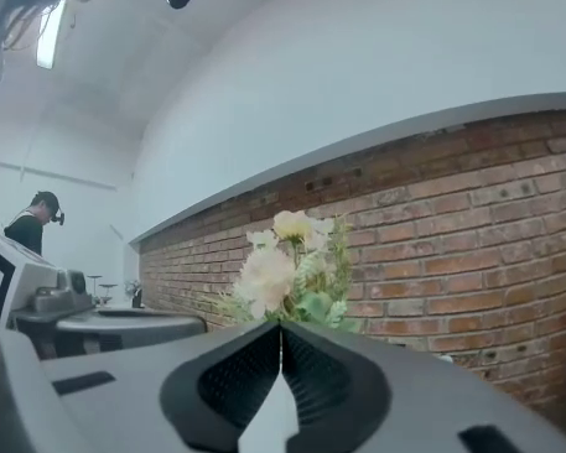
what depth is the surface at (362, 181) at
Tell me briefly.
23.9 in, roughly.

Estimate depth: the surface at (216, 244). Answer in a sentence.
I'd estimate 40.3 in.

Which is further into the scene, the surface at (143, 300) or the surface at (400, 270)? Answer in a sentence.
It would be the surface at (143, 300).

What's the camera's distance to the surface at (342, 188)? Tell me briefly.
Looks like 25.5 in.

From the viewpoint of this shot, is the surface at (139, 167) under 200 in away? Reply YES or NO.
YES

